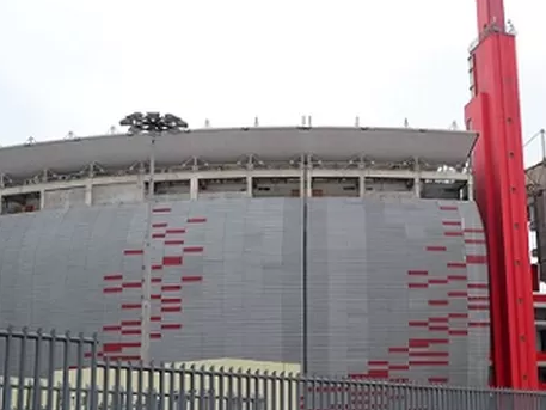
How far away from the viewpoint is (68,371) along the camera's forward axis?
31.0 feet

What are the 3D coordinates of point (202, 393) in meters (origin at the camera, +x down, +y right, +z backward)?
(2.18, -0.81, -10.83)

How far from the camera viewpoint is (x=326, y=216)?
139 ft

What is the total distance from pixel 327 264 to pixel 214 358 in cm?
646

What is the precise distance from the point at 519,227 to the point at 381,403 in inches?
1163

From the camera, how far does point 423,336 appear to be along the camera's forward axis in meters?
40.5

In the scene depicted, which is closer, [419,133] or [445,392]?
[445,392]

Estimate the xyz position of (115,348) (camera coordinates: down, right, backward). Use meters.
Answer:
(6.33, -6.90, -41.85)

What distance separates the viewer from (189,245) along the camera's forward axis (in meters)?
42.3

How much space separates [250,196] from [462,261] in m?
10.9

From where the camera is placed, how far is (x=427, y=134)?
4410 centimetres

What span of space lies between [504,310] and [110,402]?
34.0 metres

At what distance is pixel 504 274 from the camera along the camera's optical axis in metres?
41.8

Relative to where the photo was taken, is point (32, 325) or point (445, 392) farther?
point (32, 325)

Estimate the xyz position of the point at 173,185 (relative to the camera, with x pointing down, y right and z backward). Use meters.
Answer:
(-0.97, -5.01, -48.12)

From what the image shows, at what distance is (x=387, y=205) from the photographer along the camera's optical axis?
4274 cm

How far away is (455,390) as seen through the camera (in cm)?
1520

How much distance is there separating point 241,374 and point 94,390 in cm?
236

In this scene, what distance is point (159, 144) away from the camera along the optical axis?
46079 mm

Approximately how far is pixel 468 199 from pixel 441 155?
2559mm
